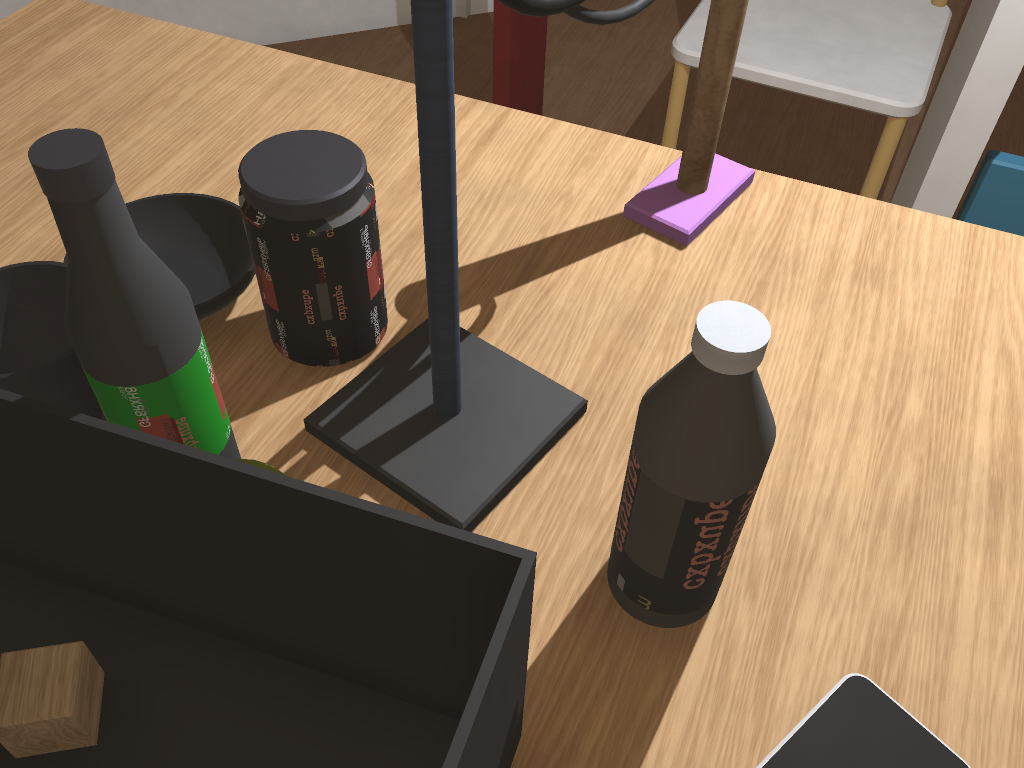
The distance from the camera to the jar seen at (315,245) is 21.3 in.
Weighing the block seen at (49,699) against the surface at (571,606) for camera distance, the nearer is the block seen at (49,699).
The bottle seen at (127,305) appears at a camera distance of 16.9 in.
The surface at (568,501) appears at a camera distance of 21.9 in.
